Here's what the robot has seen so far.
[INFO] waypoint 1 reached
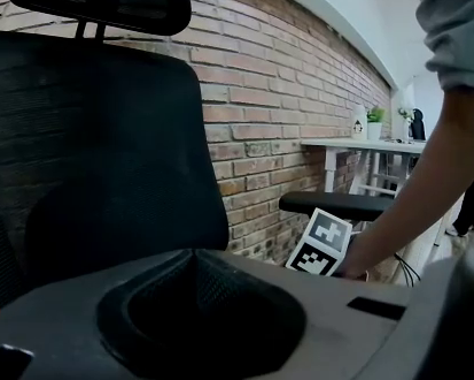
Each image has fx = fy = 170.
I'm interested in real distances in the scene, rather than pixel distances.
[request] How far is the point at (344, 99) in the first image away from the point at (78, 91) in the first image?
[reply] 1490mm
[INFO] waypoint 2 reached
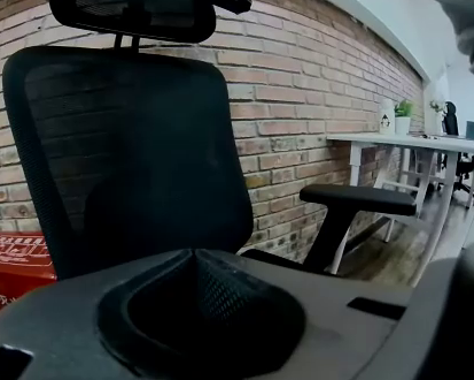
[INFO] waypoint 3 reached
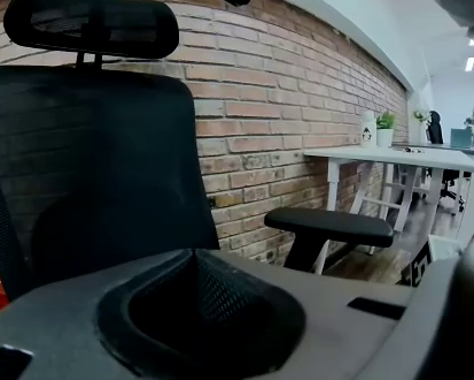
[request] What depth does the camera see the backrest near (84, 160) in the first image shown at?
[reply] 207mm
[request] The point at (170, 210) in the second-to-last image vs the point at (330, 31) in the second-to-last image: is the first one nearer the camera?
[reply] yep
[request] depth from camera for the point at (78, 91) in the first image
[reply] 188mm
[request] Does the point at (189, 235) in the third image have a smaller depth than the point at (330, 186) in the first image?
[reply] yep
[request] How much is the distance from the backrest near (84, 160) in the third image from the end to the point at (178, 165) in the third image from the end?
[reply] 193mm
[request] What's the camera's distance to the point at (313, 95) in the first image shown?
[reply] 844mm
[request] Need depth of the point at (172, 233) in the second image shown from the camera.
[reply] 353mm
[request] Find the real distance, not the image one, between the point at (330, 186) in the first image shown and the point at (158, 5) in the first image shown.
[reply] 847mm
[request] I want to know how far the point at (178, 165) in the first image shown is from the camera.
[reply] 361mm
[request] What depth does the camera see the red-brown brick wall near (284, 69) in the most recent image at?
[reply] 685mm
